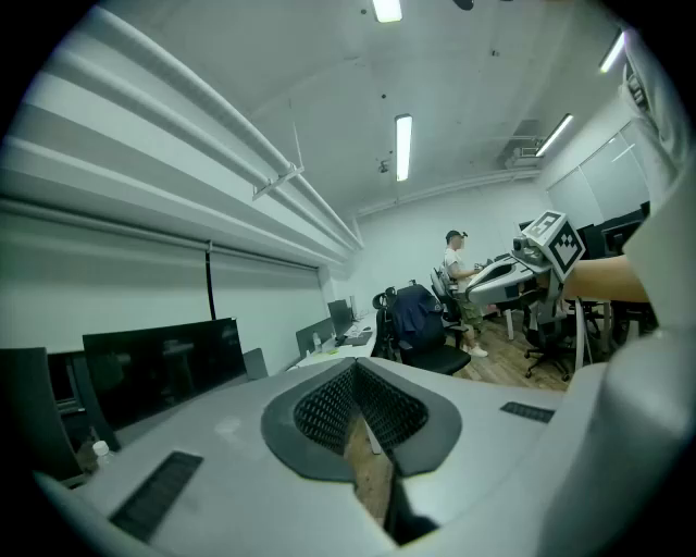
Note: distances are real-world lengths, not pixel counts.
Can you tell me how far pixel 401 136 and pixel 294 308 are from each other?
2.370m

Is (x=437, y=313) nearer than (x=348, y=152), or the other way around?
(x=437, y=313)

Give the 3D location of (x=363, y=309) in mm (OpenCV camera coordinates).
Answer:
(282, 654, 3346)

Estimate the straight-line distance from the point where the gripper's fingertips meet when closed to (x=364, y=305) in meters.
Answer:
3.292

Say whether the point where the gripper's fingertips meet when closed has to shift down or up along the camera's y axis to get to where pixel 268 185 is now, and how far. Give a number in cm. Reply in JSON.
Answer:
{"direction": "up", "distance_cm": 66.1}

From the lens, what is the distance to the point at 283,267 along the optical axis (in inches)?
72.38

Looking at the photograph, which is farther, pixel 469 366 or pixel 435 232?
pixel 435 232

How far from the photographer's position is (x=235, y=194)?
93.1 centimetres

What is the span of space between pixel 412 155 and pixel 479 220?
1.899 metres

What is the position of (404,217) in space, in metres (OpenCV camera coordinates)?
(1.134, -1.287, 3.252)

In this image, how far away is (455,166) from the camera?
274.7cm

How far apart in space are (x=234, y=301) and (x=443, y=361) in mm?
1781

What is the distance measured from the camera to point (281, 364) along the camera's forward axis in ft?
4.423

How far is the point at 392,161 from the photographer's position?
2.185 metres

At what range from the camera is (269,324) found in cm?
138.3

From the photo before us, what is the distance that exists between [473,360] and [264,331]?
242.2cm

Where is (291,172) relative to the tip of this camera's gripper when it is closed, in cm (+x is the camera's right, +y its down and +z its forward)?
(-36.3, -69.9, 76.1)

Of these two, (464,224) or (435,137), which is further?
(464,224)

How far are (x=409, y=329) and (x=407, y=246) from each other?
2.055 meters

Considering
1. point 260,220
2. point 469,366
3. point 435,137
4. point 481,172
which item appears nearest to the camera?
point 260,220

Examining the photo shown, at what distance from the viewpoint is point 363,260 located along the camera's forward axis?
3442mm

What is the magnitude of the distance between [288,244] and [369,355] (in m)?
1.343

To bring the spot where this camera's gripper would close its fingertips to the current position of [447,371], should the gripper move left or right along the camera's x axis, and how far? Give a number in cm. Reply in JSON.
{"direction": "right", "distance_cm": 77.0}

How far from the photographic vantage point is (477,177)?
2665 millimetres

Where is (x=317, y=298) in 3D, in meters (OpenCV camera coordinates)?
(-0.497, 0.311, 2.422)

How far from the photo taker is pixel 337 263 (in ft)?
10.441

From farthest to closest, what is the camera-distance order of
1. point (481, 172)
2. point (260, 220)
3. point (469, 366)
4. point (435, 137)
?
point (481, 172)
point (435, 137)
point (469, 366)
point (260, 220)
